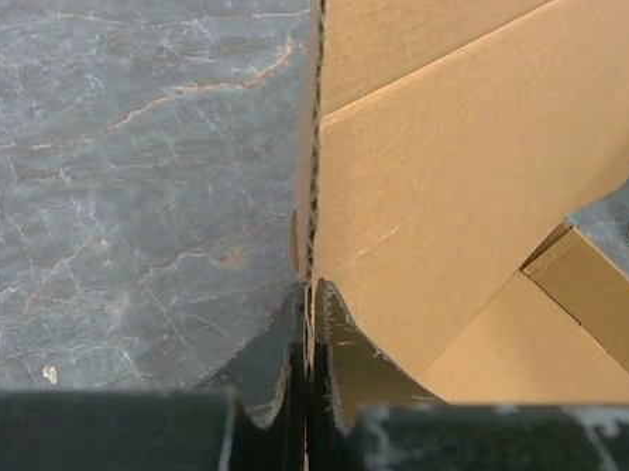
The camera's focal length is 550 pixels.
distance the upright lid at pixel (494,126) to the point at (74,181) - 28.1 cm
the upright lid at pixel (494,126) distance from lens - 19.9 cm
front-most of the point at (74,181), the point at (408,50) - the point at (408,50)
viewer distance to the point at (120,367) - 31.9 cm
